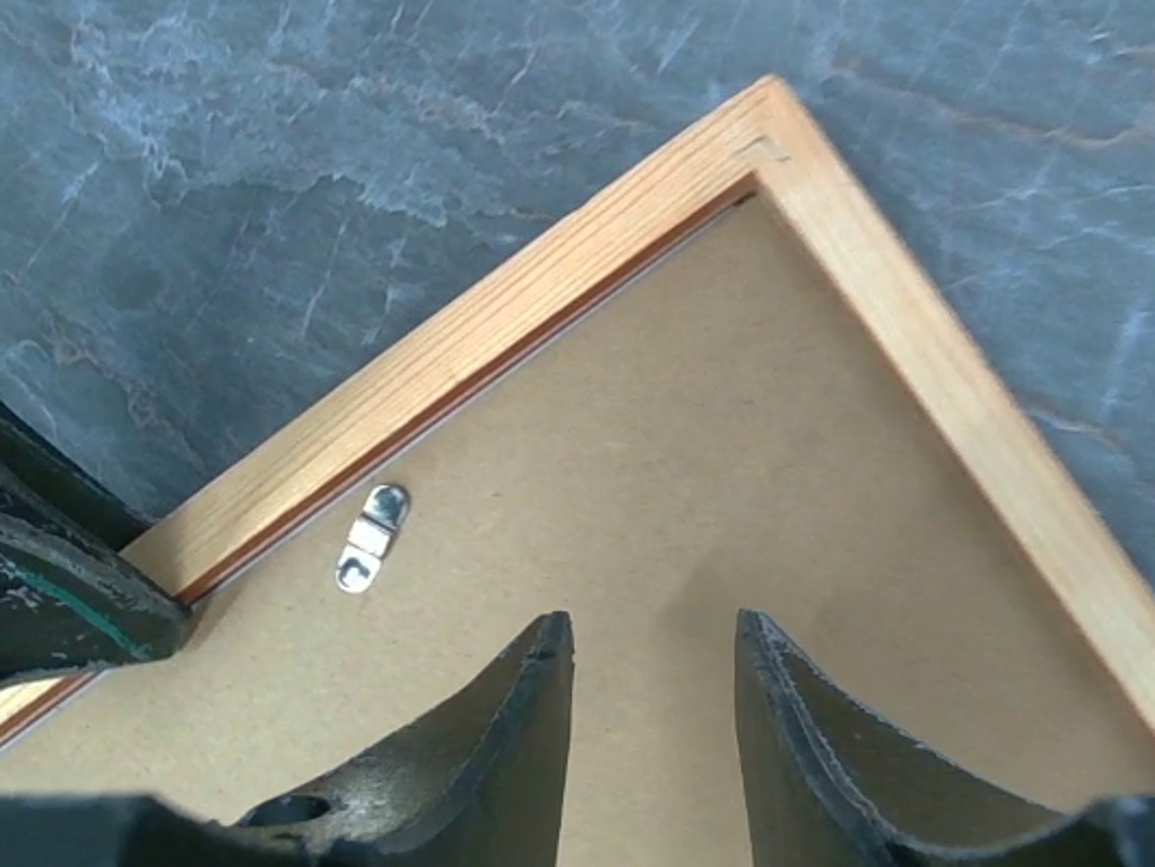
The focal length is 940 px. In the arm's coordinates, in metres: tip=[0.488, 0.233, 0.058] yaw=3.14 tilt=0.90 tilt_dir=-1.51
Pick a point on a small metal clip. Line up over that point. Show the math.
Small metal clip: pixel (384, 508)
Going straight down, the gripper lands at: (669, 613)
Error right in the picture ≈ -0.058 m
Error up in the picture ≈ 0.021 m
Picture right, in the arm's axes = (cos(yaw), sin(yaw)) = (cos(3.14), sin(3.14)) = (-1.000, 0.002)
Picture up, in the arm's axes = (-sin(yaw), cos(yaw)) = (-0.002, -1.000)
Move = error right * picture right + error up * picture up = -0.058 * (-1.000, 0.002) + 0.021 * (-0.002, -1.000) = (0.058, -0.021) m
New position = tip + move = (0.488, 0.233) + (0.058, -0.021) = (0.546, 0.212) m
Length of the move = sqrt(0.058^2 + (-0.021)^2) = 0.062 m
Already lined up (within 0.02 m)? 0.062 >= 0.02, so no
